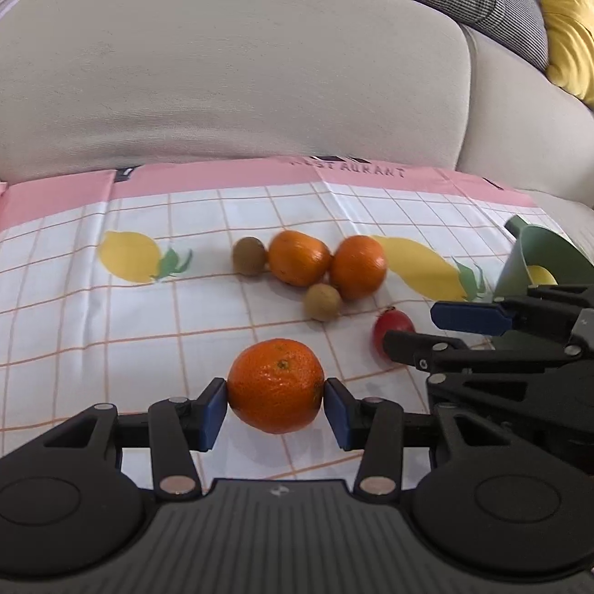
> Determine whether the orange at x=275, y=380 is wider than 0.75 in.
Yes
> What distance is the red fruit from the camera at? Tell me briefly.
9.0 in from the camera.
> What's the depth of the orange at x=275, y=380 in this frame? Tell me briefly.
5.4 in from the camera.
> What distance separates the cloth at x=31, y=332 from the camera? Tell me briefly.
Roughly 8.1 in.
